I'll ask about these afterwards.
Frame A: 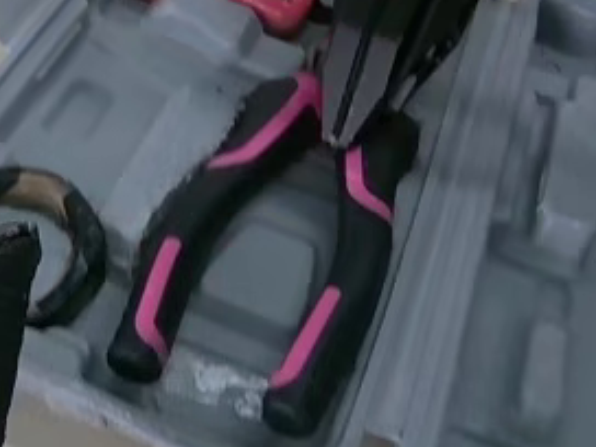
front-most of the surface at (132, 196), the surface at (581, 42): The surface at (132, 196)
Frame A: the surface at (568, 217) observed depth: 0.233 m
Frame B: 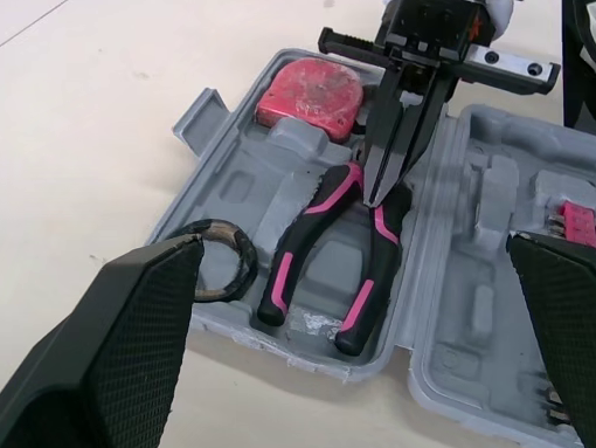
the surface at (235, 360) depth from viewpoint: 0.205 m
